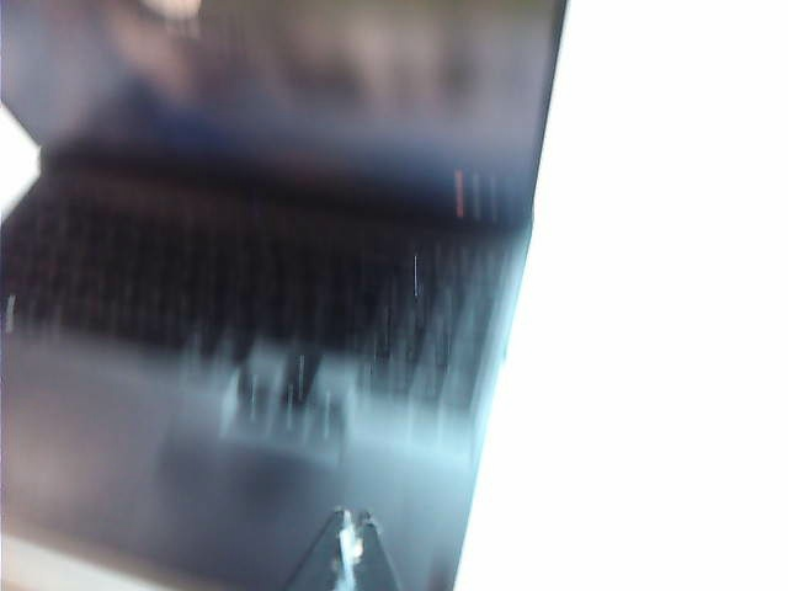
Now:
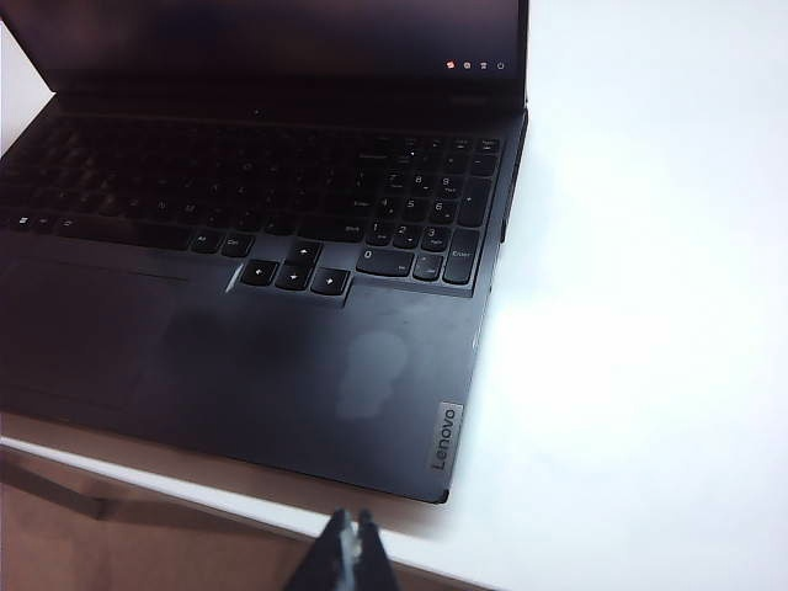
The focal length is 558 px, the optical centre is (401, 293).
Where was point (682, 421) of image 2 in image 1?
out of view
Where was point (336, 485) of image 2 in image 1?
out of view
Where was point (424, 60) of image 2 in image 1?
[434, 178]
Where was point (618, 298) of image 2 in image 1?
[615, 453]
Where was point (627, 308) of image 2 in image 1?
[622, 465]
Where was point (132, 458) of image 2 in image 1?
out of view
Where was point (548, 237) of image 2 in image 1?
[548, 372]
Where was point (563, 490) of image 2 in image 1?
out of view
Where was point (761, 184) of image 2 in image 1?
[764, 330]
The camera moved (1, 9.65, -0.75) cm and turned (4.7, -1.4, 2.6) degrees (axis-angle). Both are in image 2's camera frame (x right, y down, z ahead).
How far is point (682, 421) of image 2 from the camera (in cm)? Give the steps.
In image 1: out of view, so can't triangulate
Depth ≈ 24.4 cm
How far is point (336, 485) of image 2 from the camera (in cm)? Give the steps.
In image 1: out of view, so can't triangulate
Depth ≈ 25.0 cm
